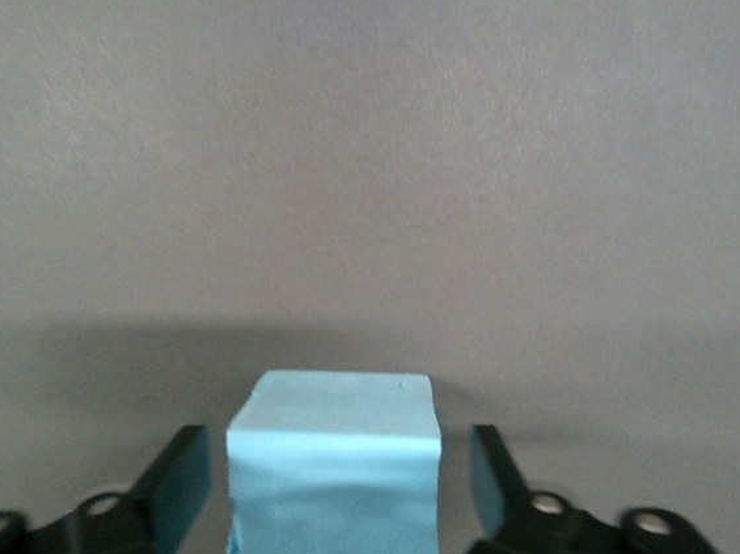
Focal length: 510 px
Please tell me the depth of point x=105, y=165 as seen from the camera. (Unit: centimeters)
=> Maybe 18.7 centimeters.
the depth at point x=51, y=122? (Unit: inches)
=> Estimated at 7.3 inches.
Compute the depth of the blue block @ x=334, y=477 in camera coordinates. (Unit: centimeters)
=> Roughly 13.6 centimeters.
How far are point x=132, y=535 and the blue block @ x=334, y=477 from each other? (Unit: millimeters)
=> That's roughly 54 millimeters.
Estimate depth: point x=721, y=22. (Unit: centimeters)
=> The camera is 18.5 centimeters from point x=721, y=22.
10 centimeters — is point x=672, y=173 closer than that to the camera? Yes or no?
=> no
